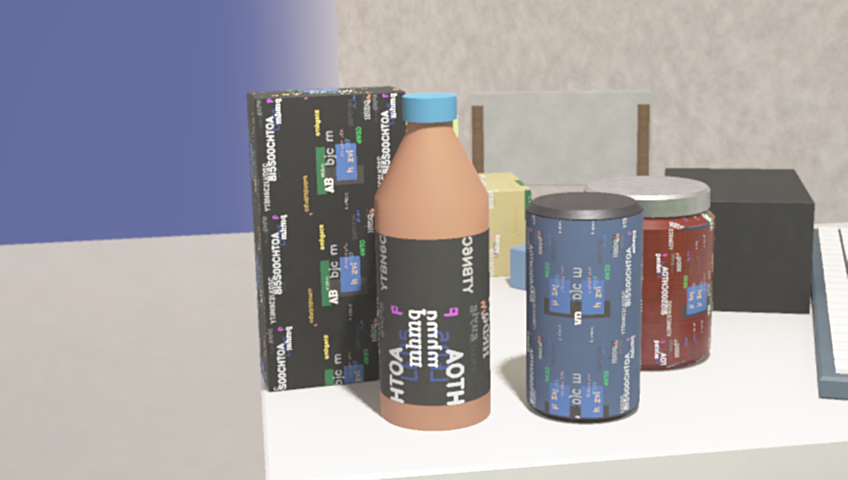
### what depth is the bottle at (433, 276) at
0.65m, roughly.

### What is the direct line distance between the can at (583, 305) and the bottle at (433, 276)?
0.08m

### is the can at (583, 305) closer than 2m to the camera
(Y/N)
Y

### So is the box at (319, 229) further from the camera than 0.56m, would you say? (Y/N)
Y

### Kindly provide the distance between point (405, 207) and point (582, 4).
approx 4.23m

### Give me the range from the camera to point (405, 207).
I'd estimate 0.65m.

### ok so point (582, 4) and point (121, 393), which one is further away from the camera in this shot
My answer is point (582, 4).

